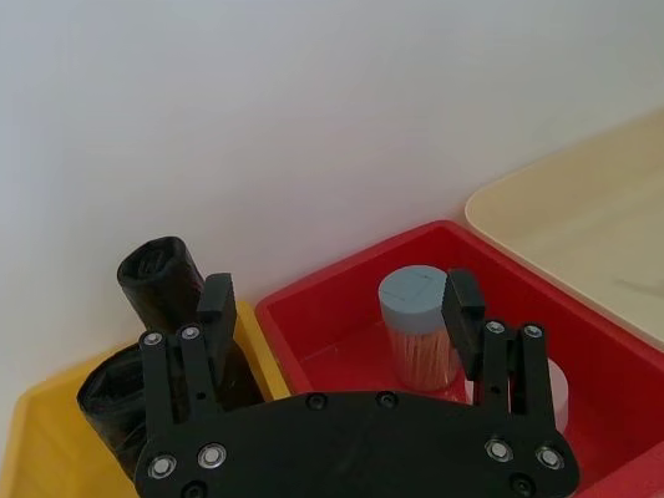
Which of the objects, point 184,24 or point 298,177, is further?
point 298,177

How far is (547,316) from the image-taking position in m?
0.337

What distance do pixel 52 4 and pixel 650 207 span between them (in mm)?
546

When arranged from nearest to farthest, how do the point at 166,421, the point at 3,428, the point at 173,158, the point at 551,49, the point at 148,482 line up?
the point at 148,482, the point at 166,421, the point at 173,158, the point at 3,428, the point at 551,49

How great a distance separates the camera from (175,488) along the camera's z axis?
0.100 meters

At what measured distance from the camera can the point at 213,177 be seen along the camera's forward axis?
339 millimetres

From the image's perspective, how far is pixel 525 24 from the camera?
39.9cm

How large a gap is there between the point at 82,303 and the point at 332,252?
0.619ft

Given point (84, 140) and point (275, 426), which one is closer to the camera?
point (275, 426)

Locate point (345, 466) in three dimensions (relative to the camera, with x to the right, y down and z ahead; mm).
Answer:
(3, 46, 103)

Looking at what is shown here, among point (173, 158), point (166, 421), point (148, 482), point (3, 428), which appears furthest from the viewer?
point (3, 428)

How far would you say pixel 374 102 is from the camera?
0.370 meters

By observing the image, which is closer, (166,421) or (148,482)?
(148,482)

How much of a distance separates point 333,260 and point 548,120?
9.45 inches

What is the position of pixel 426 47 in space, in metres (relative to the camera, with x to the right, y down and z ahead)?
(0.072, -0.153, 0.370)

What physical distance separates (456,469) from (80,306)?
0.993 ft

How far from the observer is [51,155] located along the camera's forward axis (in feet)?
0.952

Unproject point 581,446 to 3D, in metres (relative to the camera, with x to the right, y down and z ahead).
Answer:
(0.156, 0.123, 0.308)

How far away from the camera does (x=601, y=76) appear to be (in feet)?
1.493

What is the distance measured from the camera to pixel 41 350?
337 millimetres

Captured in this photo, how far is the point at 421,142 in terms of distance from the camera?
40.2cm

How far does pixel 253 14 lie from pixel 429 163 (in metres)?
0.185

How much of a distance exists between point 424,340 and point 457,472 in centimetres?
23.5
